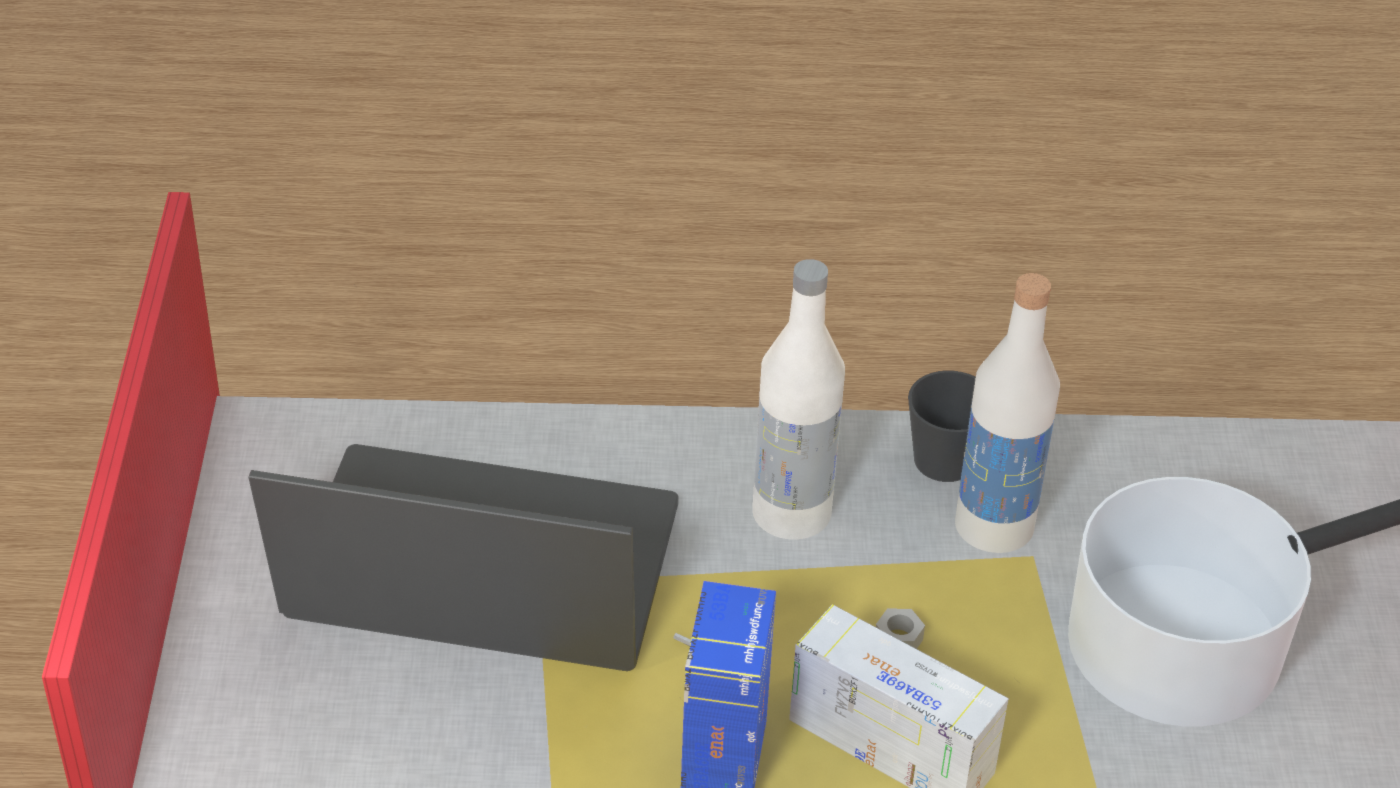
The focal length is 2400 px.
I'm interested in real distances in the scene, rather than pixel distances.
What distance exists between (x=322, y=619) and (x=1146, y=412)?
1.501 m

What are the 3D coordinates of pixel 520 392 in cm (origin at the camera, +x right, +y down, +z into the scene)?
(-24.7, -0.2, 330.1)

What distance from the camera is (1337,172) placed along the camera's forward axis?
3719 millimetres

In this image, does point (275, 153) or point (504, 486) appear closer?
point (504, 486)

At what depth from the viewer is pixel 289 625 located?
7.125 feet

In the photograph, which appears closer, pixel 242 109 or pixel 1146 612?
pixel 1146 612

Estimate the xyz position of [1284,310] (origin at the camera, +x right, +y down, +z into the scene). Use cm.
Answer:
(84.8, -12.1, 347.5)

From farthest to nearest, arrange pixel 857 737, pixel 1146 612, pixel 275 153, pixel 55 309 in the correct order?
pixel 275 153 → pixel 55 309 → pixel 1146 612 → pixel 857 737

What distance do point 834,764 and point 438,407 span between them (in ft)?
1.896

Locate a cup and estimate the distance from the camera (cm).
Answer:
(941,422), 235.9 cm

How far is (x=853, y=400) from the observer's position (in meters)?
3.309

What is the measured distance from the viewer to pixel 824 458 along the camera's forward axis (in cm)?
220.6

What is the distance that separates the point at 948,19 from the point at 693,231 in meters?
0.713

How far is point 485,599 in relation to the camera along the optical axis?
6.866 ft

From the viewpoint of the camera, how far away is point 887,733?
2032 millimetres

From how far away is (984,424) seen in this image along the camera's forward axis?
2167 millimetres

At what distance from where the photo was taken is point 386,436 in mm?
2354

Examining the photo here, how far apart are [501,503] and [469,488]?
0.037 m
